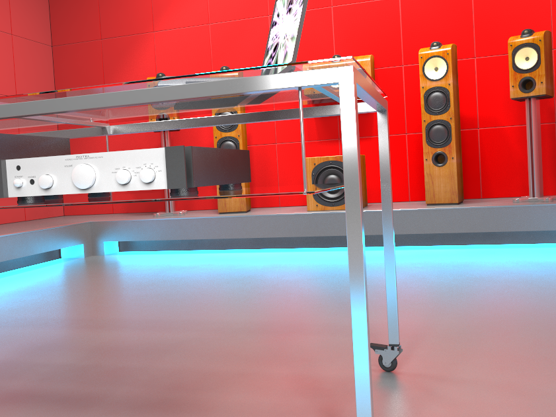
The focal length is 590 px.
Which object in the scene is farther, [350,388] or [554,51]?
[554,51]

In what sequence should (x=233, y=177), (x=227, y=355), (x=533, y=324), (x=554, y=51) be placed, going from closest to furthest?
(x=233, y=177) → (x=227, y=355) → (x=533, y=324) → (x=554, y=51)

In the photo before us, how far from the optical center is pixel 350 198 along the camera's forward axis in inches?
36.8

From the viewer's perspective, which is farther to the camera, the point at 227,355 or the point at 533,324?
the point at 533,324

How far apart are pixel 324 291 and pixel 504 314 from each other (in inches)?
30.7

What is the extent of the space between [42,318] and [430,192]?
250 cm

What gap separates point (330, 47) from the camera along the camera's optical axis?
4430mm

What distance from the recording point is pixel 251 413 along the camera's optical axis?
127 centimetres

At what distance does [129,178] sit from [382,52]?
11.7 feet

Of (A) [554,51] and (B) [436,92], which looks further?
(A) [554,51]

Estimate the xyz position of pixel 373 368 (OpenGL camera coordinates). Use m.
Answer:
(0.25, -0.41, -1.52)

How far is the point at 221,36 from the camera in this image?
4.66 m

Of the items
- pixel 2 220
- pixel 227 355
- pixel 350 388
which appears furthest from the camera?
pixel 2 220

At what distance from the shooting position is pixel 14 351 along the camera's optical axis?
1843 mm

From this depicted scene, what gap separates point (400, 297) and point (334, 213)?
4.68 feet

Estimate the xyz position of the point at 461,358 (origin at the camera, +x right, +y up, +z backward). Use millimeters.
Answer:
(481, -394, -1558)

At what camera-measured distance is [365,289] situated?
0.95m

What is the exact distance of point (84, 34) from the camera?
5.00 meters

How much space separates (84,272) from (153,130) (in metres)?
2.08

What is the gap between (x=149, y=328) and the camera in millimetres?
2051

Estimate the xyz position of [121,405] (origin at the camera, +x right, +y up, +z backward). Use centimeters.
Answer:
(-36, -45, -135)

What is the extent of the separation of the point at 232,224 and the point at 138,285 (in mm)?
1117

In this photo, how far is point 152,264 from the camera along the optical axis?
3605 mm
